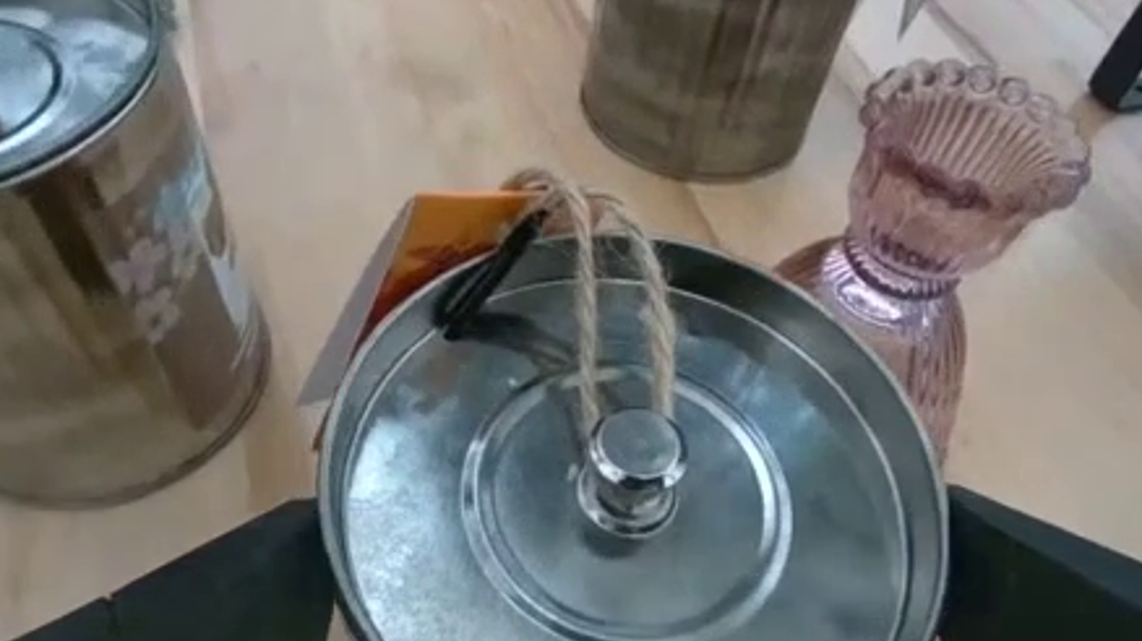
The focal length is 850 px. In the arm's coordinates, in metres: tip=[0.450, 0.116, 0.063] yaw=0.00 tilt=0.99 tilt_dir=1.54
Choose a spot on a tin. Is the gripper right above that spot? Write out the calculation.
Tin: pixel (634, 519)
Spot straight below the gripper: (638, 523)
Offset right in the picture ≈ -0.001 m
Offset up in the picture ≈ -0.004 m
Picture right, in the arm's axes = (cos(yaw), sin(yaw)) = (cos(0.00), sin(0.00)) = (1.000, 0.000)
Picture up, in the arm's axes = (-sin(yaw), cos(yaw)) = (0.000, 1.000)
Move = offset right × picture right + offset up × picture up = -0.001 × (1.000, 0.000) + (-0.004) × (0.000, 1.000) = (-0.001, -0.004) m
Goal = tip + move = (0.450, 0.116) + (-0.001, -0.004) = (0.449, 0.112) m
Length of the move = √((-0.001)² + (-0.004)²) = 0.004 m
Lined up (within 0.02 m)? 0.004 < 0.02, so yes
